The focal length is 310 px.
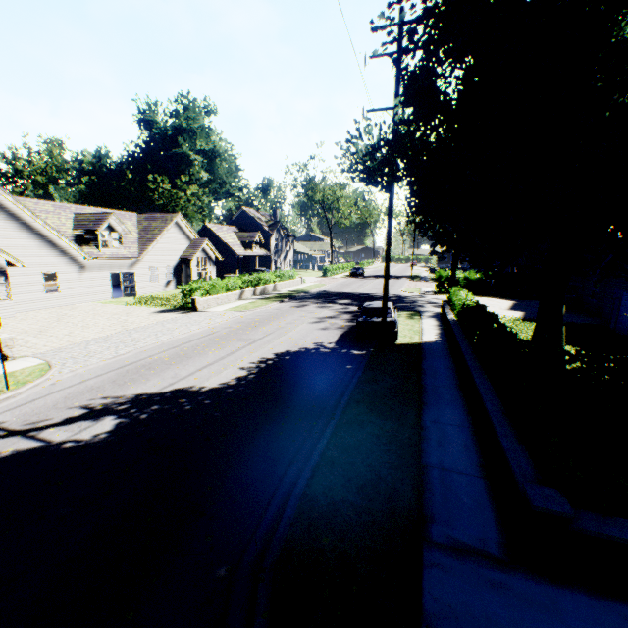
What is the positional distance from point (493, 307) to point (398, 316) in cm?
972

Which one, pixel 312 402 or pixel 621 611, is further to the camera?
pixel 312 402

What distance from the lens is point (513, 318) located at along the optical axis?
20.6 m

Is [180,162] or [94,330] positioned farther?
[180,162]

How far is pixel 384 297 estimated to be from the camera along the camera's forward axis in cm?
1235

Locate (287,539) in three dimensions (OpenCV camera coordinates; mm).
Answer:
(-371, 3213, 4480)

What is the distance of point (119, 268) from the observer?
2656 cm

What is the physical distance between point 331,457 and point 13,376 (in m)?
10.7

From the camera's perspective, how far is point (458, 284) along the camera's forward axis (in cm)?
3281

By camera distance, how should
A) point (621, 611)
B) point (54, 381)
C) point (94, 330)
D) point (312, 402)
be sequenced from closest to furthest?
point (621, 611)
point (312, 402)
point (54, 381)
point (94, 330)

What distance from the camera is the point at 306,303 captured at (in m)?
25.4

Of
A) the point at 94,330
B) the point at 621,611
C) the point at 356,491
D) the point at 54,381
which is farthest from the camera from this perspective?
the point at 94,330

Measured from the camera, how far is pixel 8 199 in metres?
18.9

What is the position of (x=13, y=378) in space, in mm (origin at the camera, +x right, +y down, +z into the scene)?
(-9443, 2018, 9859)

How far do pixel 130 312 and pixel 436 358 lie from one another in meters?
19.1

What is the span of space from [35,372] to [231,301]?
15.2 meters

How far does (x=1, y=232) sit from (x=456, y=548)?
26735 mm

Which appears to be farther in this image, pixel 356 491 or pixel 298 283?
pixel 298 283

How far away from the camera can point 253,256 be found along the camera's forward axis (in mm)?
47000

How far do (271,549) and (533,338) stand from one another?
11815 mm

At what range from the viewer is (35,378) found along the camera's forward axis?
9883mm

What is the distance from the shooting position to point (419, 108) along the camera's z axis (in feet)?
27.3

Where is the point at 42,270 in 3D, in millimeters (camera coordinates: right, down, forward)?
(-18294, -2944, 21172)
